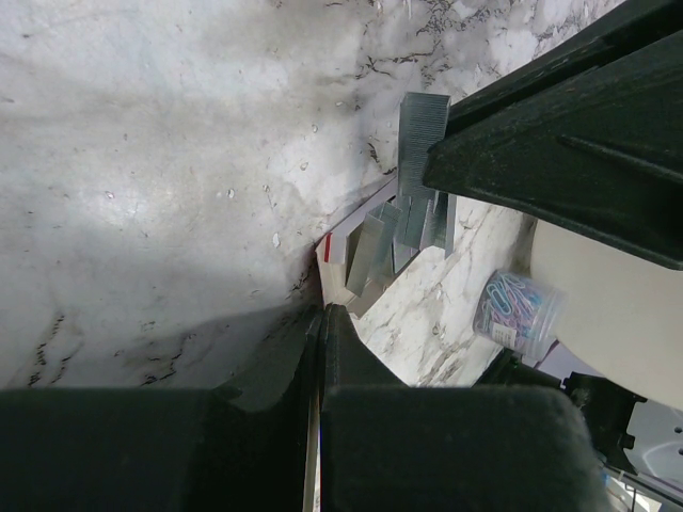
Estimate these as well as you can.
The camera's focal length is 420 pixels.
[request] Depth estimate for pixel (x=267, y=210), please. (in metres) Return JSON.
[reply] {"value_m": 0.120}
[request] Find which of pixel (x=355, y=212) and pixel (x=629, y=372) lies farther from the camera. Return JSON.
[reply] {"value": "pixel (x=629, y=372)"}
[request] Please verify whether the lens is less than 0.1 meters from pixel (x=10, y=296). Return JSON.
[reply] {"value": true}
